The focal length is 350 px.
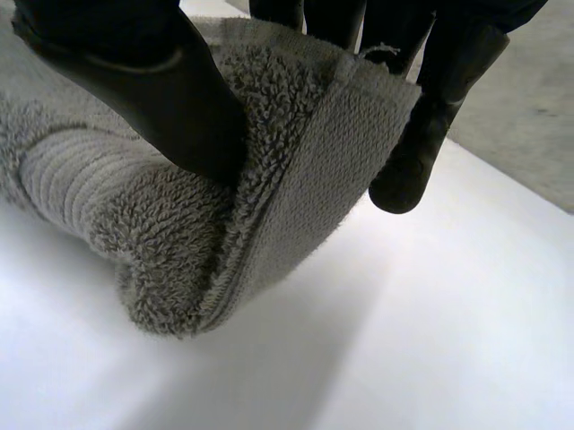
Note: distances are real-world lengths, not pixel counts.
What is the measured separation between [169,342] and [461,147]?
0.603m

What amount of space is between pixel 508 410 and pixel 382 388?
0.096 metres

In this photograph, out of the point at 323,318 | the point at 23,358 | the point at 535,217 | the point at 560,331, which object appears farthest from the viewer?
the point at 535,217

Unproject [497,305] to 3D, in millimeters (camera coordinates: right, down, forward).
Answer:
(183, 81, 300)

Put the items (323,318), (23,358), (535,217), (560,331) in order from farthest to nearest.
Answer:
1. (535,217)
2. (560,331)
3. (323,318)
4. (23,358)

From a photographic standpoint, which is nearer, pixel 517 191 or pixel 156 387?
pixel 156 387

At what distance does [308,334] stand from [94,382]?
0.113 meters

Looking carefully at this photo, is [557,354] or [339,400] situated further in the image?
[557,354]

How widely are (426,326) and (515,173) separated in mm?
469

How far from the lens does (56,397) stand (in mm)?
143

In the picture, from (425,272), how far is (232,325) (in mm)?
179

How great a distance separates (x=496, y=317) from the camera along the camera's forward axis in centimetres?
28.8

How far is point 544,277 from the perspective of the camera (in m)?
0.369

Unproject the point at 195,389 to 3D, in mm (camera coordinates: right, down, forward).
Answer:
(-42, 84, 165)

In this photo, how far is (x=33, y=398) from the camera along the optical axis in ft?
0.460

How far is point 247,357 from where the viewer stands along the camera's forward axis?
186mm

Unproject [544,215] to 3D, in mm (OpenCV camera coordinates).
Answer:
(382, 5, 512)

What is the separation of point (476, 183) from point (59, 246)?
51.3 cm

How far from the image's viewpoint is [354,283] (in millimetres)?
257

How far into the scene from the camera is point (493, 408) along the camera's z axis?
0.738ft

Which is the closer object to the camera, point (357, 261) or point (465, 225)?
point (357, 261)

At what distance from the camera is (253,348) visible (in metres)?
0.191

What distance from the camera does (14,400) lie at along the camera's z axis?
0.138 m
